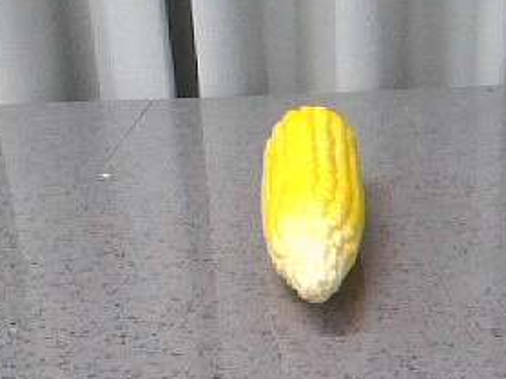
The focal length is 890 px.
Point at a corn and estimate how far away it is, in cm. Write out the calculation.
Location: (314, 200)
Endpoints: (262, 204), (365, 204)
Size in pixels = 365 - 262 = 103 px
Physical size ≈ 4.5 cm
Depth = focal length × physical size / size in pixels = 890 × 4.5 / 103 = 38.9 cm
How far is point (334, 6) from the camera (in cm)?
70.1
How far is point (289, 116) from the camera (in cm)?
47.4
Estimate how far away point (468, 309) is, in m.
0.360
